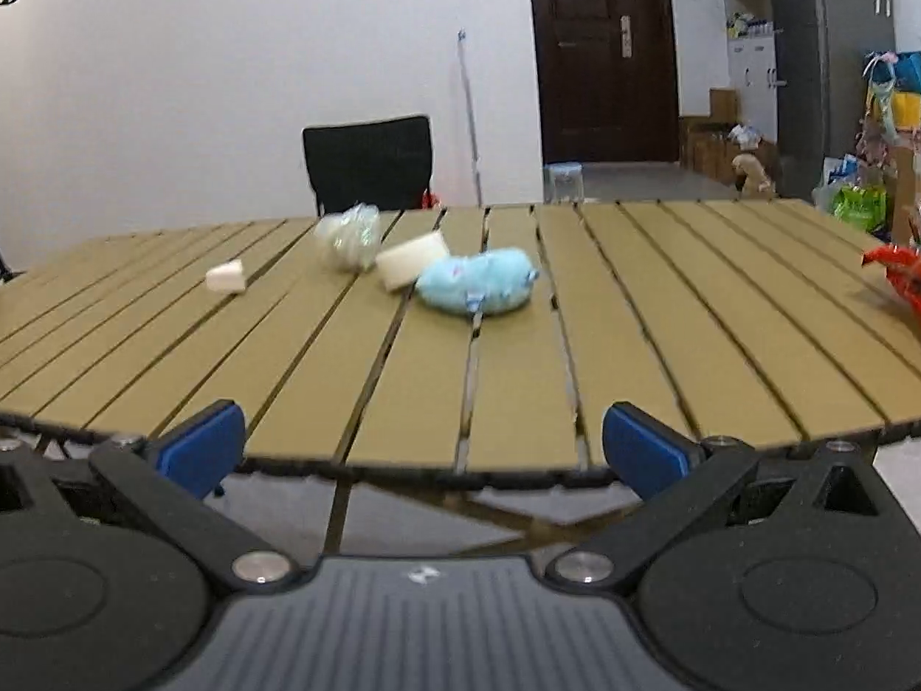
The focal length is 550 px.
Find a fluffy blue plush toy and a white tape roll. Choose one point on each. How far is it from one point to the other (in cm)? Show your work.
Fluffy blue plush toy: pixel (496, 281), depth ≈ 38.7 cm
White tape roll: pixel (406, 261), depth ≈ 44.3 cm
Difference across the image ≈ 6.8 cm
Depth difference = 44.3 - 38.7 = 5.6 cm
Total distance = √(difference across the image² + depth difference²) = √(6.8² + 5.6²) = 8.8 cm
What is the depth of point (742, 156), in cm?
277.1
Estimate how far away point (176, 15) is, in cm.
181.8
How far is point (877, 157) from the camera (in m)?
1.816
